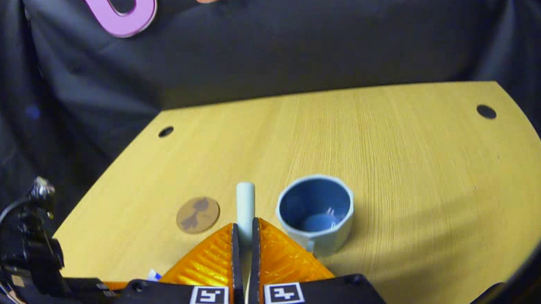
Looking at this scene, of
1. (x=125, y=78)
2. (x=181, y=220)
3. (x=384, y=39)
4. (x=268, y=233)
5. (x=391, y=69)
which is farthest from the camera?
(x=125, y=78)

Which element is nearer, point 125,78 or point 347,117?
point 347,117

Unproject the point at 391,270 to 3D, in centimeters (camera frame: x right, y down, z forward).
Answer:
(15.5, 17.0, 21.1)

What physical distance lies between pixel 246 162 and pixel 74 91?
683 mm

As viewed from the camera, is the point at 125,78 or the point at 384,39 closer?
the point at 384,39

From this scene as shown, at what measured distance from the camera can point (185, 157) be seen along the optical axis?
19.99 inches

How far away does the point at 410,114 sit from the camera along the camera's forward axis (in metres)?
0.410

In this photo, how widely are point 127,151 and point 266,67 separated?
1.696 feet

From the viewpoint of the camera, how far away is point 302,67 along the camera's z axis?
0.524 meters

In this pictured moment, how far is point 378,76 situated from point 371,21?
16.1cm

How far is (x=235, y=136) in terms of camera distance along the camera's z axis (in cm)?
52.6

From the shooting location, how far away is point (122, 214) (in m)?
0.396

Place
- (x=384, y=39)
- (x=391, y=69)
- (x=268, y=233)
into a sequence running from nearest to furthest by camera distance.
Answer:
(x=268, y=233) < (x=384, y=39) < (x=391, y=69)

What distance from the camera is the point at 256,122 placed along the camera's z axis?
1.810 feet

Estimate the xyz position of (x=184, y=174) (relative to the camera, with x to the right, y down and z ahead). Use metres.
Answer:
(-0.185, 0.059, 0.461)

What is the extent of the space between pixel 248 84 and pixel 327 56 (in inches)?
9.16

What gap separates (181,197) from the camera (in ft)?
1.334

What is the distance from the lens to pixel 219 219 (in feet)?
1.147

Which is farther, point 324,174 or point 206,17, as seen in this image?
point 206,17

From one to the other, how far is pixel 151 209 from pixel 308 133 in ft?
1.208

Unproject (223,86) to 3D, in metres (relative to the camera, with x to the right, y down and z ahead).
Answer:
(-0.136, -0.216, 0.613)

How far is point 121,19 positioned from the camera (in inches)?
16.40

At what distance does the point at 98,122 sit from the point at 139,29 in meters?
0.444
